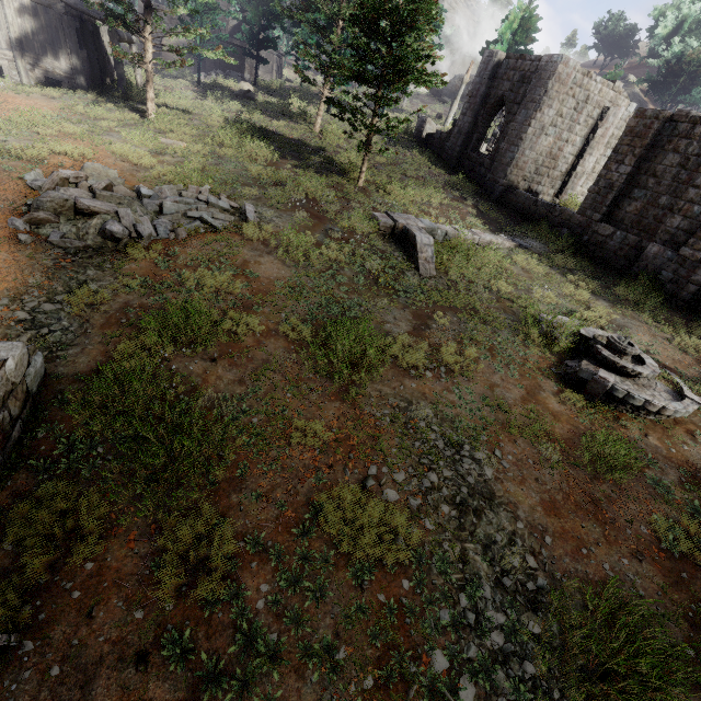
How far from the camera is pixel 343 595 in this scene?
15.1 ft

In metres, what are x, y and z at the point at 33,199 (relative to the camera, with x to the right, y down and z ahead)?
(-8.21, -3.90, 9.08)

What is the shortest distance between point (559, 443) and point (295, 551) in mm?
5697

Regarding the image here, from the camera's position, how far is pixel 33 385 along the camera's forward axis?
5566mm

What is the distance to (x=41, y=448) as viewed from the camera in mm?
5152

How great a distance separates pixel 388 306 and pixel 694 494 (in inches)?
304

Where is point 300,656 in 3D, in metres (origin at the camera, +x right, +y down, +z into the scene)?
(-0.59, 3.61, 4.13)

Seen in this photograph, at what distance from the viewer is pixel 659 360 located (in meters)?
10.3

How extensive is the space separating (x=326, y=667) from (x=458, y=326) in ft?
26.7

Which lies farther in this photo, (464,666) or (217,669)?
(464,666)

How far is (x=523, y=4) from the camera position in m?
29.9

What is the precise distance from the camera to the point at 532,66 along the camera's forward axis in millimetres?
18500

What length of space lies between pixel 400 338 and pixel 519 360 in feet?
11.0

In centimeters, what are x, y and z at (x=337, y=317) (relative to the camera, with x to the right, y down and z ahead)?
(-33, -88, 927)

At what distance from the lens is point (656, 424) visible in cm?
816

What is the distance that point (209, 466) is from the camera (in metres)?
5.63

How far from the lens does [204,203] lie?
11.2m

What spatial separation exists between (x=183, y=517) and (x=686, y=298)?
1728 centimetres

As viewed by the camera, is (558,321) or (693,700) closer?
(693,700)

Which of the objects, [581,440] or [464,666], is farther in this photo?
[581,440]

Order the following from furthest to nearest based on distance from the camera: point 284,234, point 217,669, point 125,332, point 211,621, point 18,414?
point 284,234 → point 125,332 → point 18,414 → point 211,621 → point 217,669

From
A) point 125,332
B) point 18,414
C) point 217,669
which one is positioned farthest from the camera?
point 125,332

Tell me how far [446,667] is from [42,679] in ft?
14.5
